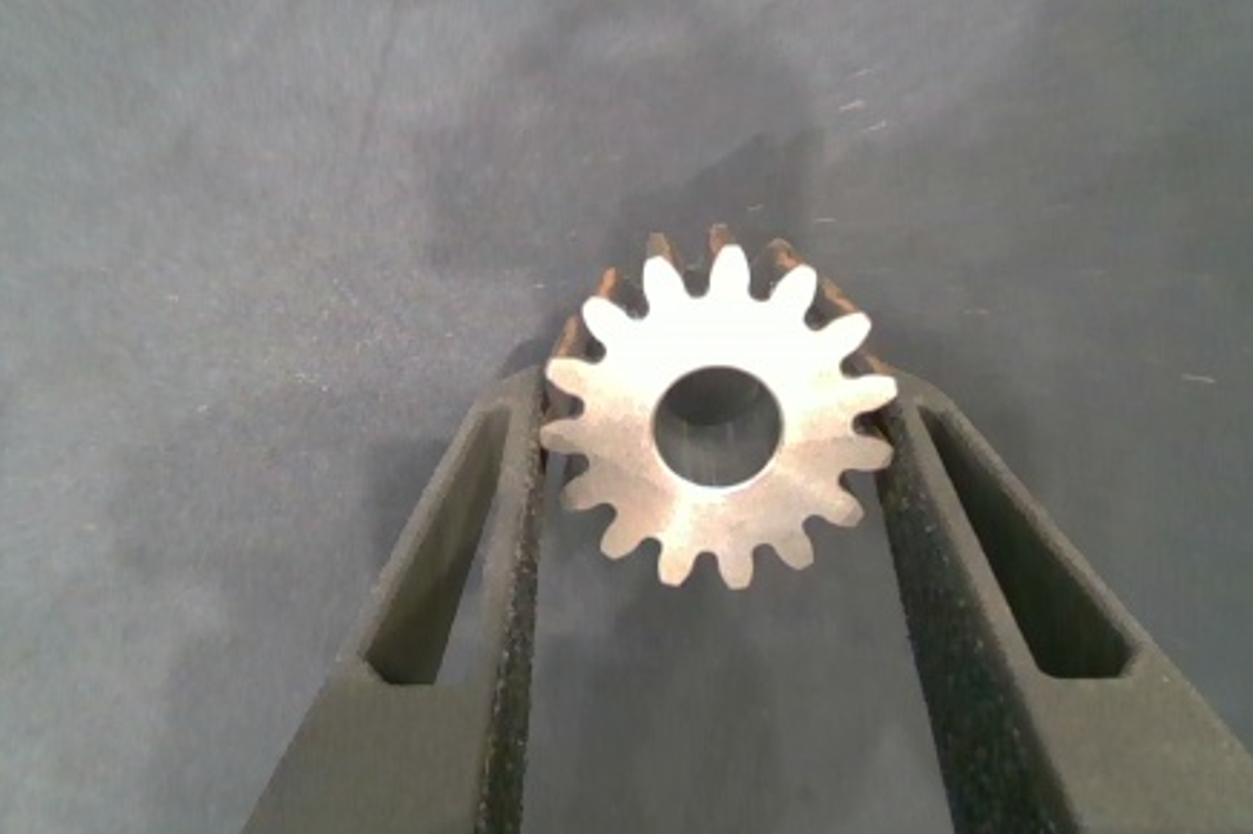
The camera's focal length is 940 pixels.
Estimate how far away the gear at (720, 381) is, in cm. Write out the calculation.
Real size ≈ 3.7 cm
Edges: (706, 550), (732, 246)
Apparent size = √((732 - 706)² + (550 - 246)²) = 305 px
Distance = focal length × real size / apparent size = 940 × 3.7 / 305 = 11.4 cm
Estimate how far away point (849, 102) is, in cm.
14.1
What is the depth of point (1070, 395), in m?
0.15
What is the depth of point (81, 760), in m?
0.18
